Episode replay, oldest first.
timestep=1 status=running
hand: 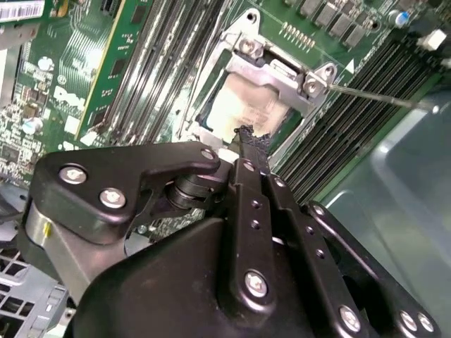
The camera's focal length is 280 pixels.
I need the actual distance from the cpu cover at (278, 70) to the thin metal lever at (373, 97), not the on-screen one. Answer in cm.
5 centimeters
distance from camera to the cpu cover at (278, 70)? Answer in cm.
16 centimeters
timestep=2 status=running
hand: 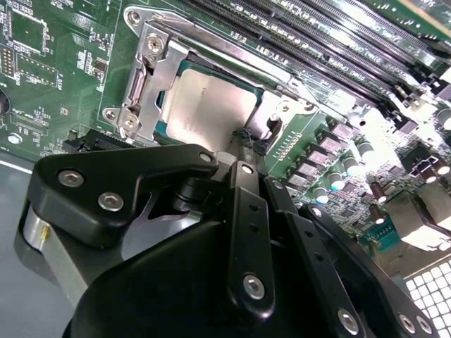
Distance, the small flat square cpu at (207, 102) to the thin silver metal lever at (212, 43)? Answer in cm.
3 centimeters
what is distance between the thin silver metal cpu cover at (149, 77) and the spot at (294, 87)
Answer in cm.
7 centimeters
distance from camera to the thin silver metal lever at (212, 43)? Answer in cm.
13 centimeters
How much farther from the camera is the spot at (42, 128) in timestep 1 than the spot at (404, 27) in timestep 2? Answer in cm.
8 centimeters
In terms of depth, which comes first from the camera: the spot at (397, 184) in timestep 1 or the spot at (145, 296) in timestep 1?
the spot at (145, 296) in timestep 1
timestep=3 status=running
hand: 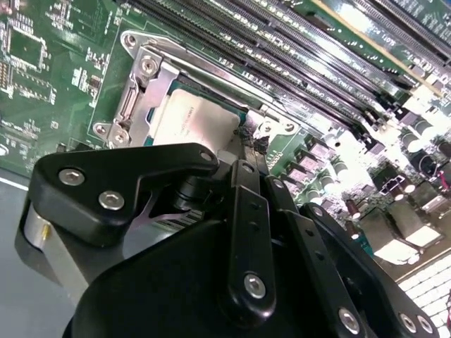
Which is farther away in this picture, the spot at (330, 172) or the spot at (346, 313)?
the spot at (330, 172)
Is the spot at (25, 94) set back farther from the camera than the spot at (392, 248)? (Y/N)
N
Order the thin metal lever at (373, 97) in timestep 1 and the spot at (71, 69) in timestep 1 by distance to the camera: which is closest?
the thin metal lever at (373, 97) in timestep 1
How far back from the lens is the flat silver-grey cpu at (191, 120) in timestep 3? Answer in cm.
15 centimeters
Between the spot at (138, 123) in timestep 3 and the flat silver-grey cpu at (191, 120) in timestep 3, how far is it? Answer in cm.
3 centimeters
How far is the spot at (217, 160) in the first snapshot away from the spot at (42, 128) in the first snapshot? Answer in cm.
14 centimeters
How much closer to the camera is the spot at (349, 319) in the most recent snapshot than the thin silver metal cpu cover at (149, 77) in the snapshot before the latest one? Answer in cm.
7 centimeters
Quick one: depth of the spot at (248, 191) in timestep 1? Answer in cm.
10 centimeters
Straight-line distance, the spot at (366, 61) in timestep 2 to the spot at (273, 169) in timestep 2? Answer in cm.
8 centimeters
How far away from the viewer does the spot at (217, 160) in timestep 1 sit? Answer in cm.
11 centimeters
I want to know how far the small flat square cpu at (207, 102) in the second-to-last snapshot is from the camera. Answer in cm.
14 centimeters
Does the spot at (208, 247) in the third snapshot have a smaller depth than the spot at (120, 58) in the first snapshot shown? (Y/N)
Y
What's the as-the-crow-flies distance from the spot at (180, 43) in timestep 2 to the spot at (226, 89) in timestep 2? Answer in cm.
3 centimeters
